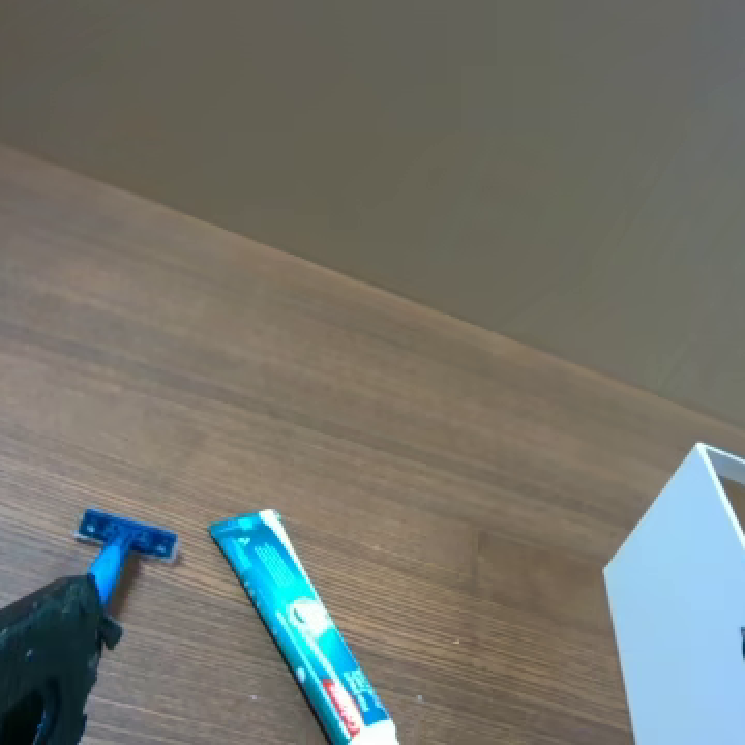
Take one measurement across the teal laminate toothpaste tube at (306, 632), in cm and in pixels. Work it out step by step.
Physical size ≈ 2.2 cm
Opposite edges: (279, 649), (329, 619)
Size in pixels = √((329 − 279)² + (649 − 619)²) = 58 px
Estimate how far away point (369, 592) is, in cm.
32.0
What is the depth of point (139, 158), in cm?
57.4
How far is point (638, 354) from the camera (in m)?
0.641
